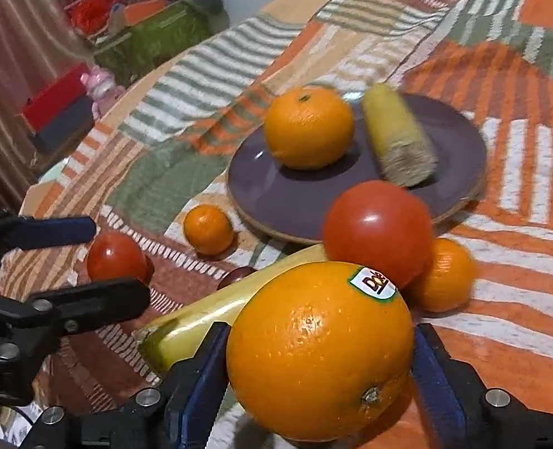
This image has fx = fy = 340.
Input: How far does the camera sit from the point at (547, 336)? Answer in cm. Roughly is fine.
Output: Approx. 12 centimetres
Input: is the point at (398, 34) behind the point at (223, 117) depth-wise
Output: Yes
Input: Not the pixel distance, the real one: how far is the point at (476, 3) from the point at (547, 336)? Answer in cm. Roughly is fine.
Output: Approx. 54 centimetres
Input: How long would a straight line from the point at (398, 34) to the point at (495, 284) be? Answer in cm. Roughly is fine.
Output: Approx. 41 centimetres
Input: Find the real distance, not the image one, between the point at (475, 83) and the point at (223, 117). Answer in cm. Roughly is fine.
Output: Approx. 26 centimetres
Input: Estimate depth: the point at (476, 3). Answer in cm. Roughly is fine.
Output: Approx. 40 centimetres
Input: Tell me how far into the scene the point at (475, 83) sits, measured from the camera. Answer in cm. Roughly is fine.
Output: Approx. 28 centimetres
